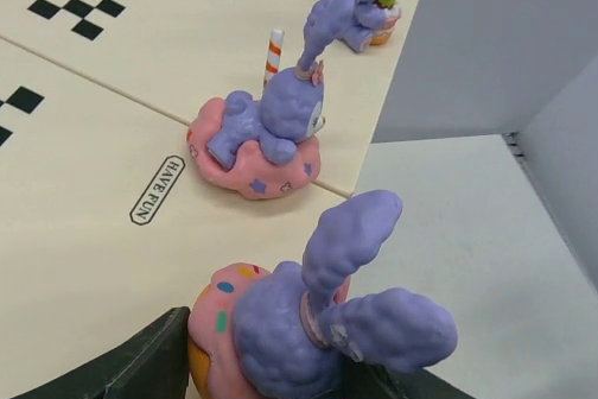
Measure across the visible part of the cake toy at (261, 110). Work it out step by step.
Real size ~ 7.1 cm
Opposite edges: (244, 196), (278, 29)
Apparent size = sqrt((278 - 244)**2 + (196 - 29)**2) = 170 px
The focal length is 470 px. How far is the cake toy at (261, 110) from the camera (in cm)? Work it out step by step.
Distance = focal length * real size / apparent size = 470 * 7.1 / 170 = 19.6 cm
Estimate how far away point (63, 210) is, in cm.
18.8
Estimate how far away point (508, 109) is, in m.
0.957
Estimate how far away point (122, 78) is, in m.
0.224
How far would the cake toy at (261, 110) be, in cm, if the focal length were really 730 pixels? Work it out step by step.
Distance = focal length * real size / apparent size = 730 * 7.1 / 170 = 30.5 cm
